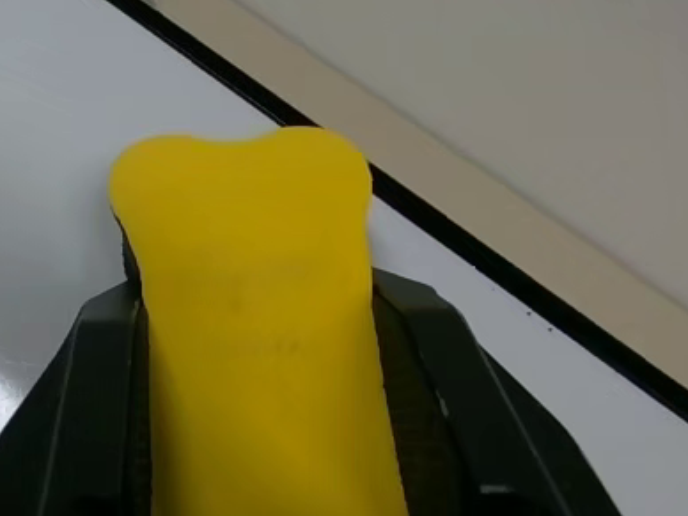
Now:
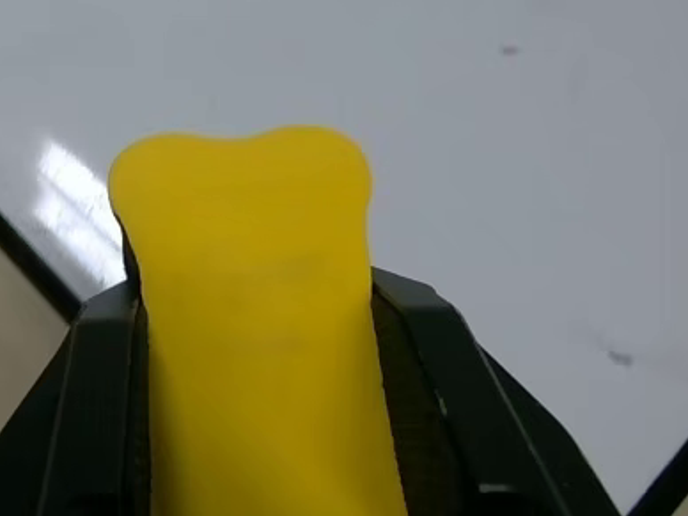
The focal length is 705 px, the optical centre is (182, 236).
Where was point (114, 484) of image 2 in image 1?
on the gripper
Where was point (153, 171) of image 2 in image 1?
moved
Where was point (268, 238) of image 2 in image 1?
moved
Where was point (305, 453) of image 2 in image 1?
moved
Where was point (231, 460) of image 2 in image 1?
moved
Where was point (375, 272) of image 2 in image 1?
on the gripper
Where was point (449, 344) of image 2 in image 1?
on the gripper
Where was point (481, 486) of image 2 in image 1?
on the gripper
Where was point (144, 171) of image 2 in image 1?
moved
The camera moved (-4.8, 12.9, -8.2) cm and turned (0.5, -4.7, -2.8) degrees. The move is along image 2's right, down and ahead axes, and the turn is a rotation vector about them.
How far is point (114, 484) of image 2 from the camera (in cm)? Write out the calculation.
Match in image 1: it moves with the camera, so can't triangulate
Depth ~ 6.0 cm
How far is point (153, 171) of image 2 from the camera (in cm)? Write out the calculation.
Match in image 1: it moved, so can't triangulate
Depth ~ 9.7 cm
